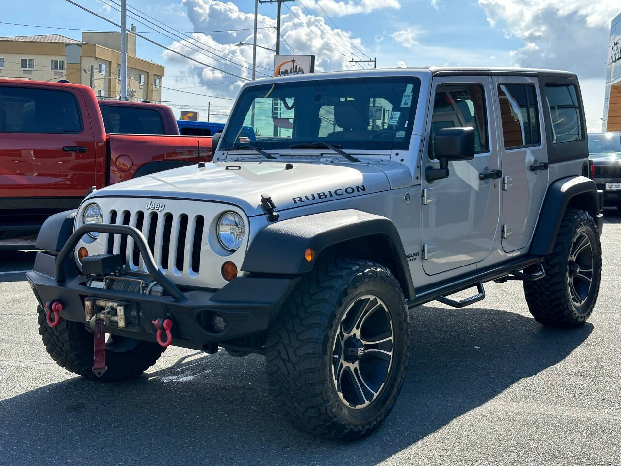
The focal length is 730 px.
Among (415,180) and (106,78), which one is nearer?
(415,180)

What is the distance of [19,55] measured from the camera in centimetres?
7425

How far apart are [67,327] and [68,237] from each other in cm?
53

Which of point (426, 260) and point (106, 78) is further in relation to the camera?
point (106, 78)

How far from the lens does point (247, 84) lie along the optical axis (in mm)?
5492

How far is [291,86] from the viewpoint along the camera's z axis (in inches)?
202

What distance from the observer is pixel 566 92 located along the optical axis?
6.26 meters

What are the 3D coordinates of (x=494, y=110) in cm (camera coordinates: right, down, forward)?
(131, -87, 522)

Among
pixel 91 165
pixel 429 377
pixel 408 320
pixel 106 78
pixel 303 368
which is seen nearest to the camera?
pixel 303 368

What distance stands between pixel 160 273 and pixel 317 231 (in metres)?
0.76

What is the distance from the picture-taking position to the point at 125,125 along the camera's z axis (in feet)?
36.2

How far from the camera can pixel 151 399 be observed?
4379 millimetres

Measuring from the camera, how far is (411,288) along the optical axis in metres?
4.18

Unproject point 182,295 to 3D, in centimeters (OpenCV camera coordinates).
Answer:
(-59, 29, 340)

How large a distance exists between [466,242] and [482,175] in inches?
19.1

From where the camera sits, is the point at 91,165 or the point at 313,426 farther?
the point at 91,165

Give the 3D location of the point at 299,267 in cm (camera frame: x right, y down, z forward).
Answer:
(-5, 16, 331)

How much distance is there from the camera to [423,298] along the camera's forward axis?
14.5ft

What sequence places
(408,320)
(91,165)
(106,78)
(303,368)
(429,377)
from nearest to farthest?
(303,368)
(408,320)
(429,377)
(91,165)
(106,78)

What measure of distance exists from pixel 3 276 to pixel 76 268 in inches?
189

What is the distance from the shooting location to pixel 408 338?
4.01 metres

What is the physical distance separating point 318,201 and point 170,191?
761 millimetres

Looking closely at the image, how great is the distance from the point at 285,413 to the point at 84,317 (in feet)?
3.72
